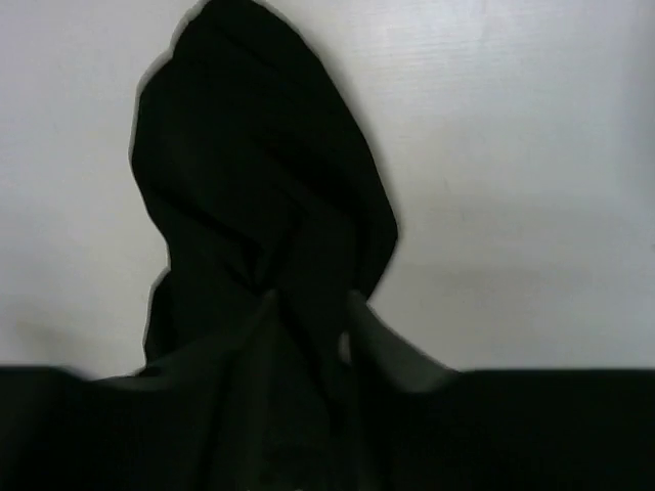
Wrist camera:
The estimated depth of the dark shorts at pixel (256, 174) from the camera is 0.307 meters.
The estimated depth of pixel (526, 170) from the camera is 0.282 meters.
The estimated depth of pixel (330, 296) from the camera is 0.338 meters.
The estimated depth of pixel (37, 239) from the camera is 0.467 meters.
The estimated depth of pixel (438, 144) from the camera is 0.296 meters.
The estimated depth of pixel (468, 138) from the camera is 0.288 meters.
